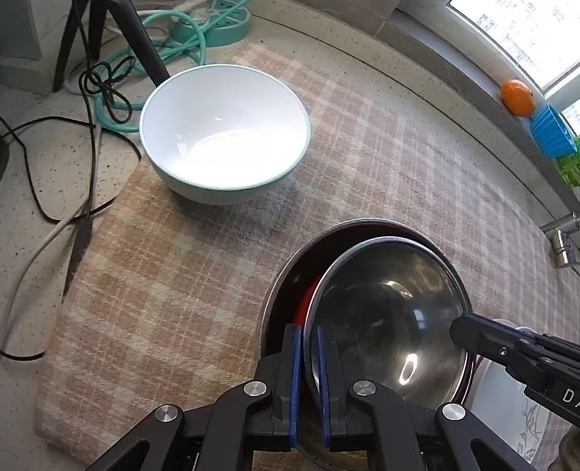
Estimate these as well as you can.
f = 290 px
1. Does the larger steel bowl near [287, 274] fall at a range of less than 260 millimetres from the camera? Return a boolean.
true
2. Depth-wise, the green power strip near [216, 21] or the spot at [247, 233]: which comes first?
the spot at [247, 233]
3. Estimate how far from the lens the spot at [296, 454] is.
roughly 16.3 centimetres
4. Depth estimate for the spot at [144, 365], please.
roughly 15.7 centimetres
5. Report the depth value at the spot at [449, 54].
roughly 36.9 centimetres
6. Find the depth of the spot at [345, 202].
roughly 24.3 centimetres
